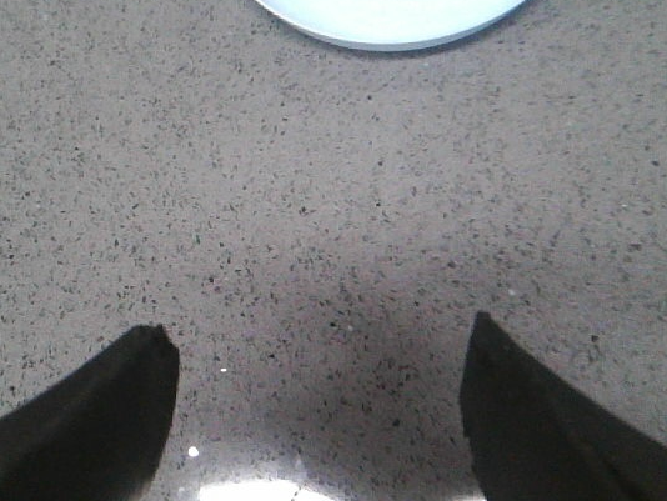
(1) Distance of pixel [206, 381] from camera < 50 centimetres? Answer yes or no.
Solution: Yes.
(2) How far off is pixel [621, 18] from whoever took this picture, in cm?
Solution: Roughly 28.3 centimetres from the viewpoint.
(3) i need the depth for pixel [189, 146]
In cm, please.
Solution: The camera is 28.7 centimetres from pixel [189, 146].
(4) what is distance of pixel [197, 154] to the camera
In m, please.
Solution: I'd estimate 0.285 metres.
